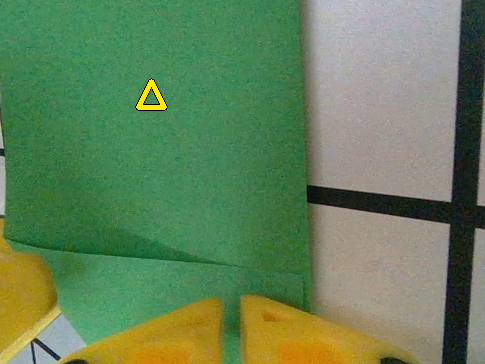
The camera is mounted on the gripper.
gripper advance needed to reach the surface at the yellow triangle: 4 cm
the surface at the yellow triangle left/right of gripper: left
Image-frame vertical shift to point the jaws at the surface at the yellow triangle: up
